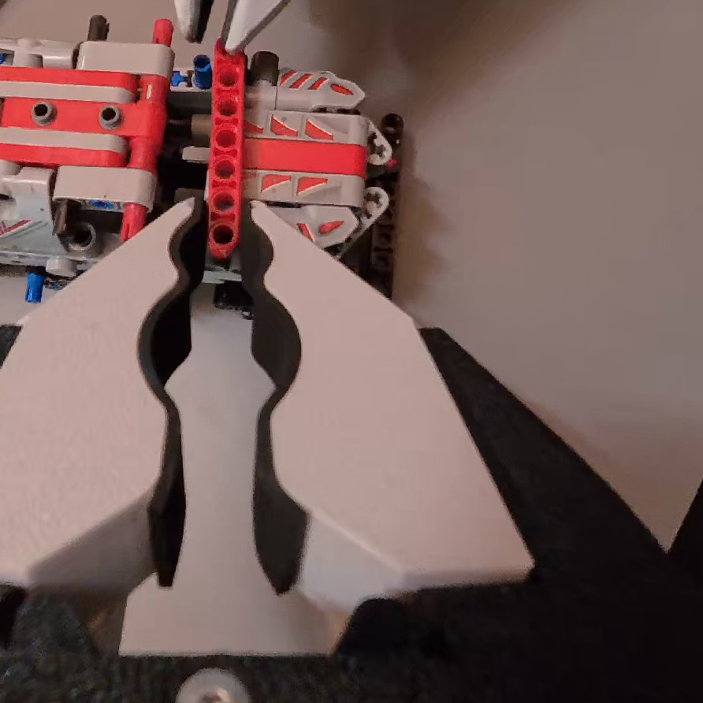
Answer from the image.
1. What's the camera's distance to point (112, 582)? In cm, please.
6.9
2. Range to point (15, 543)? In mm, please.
63
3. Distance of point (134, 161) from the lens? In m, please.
0.133
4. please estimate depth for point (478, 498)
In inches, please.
3.1
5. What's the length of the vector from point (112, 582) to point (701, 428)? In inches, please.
7.7
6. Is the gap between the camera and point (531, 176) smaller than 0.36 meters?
yes
